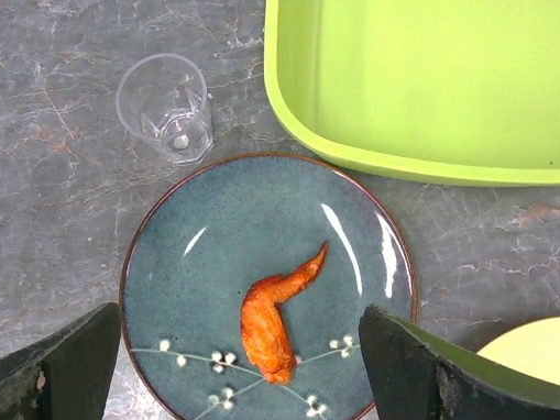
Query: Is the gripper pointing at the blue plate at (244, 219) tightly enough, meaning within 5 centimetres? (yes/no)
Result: No
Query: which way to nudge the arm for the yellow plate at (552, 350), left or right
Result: Right for the yellow plate at (552, 350).
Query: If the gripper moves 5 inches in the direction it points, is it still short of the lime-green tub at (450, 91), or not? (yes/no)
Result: Yes
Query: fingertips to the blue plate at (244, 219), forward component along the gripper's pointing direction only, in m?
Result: Estimated 0.161 metres.
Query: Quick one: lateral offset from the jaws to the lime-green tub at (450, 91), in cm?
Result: Probably 16.7 centimetres to the right.
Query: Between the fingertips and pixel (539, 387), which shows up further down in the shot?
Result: Pixel (539, 387) is further down in the shot.
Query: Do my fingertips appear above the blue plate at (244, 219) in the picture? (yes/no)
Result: No.
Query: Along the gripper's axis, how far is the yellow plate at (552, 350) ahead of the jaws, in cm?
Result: 5.6 centimetres.
